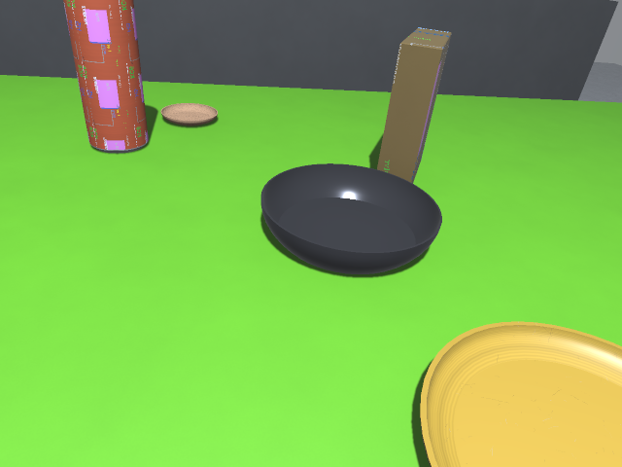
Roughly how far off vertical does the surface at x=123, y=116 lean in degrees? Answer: 0
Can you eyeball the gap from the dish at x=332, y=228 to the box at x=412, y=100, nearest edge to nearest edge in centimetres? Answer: 1.0
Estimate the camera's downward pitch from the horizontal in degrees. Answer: 32
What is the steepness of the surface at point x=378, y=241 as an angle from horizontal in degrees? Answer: 0
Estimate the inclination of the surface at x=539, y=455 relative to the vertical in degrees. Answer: 90
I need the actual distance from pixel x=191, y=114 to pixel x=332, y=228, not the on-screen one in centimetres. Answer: 27.5
